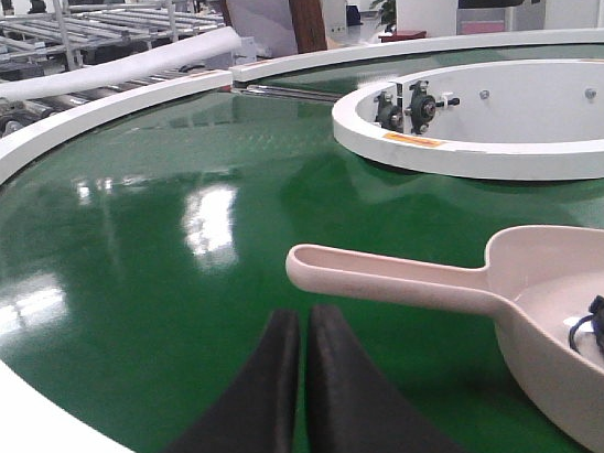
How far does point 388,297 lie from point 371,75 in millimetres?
1195

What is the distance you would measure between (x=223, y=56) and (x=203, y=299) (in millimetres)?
1572

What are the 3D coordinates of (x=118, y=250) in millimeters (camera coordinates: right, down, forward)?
(-188, 25, 559)

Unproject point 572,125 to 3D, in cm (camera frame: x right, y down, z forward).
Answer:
(54.4, -20.5, 109.5)

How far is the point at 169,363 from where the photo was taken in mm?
386

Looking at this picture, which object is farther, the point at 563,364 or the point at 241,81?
the point at 241,81

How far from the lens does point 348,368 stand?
0.089m

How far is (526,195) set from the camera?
59.3cm

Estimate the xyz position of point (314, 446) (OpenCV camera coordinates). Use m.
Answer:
(0.002, 0.041, 0.103)

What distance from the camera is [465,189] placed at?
24.64 inches

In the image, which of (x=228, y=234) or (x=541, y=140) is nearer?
(x=228, y=234)

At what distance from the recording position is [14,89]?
170.8 cm

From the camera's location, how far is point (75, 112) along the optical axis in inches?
41.51

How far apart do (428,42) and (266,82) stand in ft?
1.781

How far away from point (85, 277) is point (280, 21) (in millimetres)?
1746

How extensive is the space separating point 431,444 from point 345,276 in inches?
9.07

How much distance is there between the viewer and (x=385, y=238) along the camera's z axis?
21.08 inches

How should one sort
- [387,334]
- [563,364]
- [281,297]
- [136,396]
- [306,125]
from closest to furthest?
[563,364] < [136,396] < [387,334] < [281,297] < [306,125]

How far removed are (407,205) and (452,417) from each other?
31.2 centimetres

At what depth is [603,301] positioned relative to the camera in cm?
37.5

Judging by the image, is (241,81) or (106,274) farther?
(241,81)

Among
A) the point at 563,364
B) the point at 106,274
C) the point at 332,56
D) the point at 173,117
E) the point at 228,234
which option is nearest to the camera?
the point at 563,364

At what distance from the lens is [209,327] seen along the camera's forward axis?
0.420m
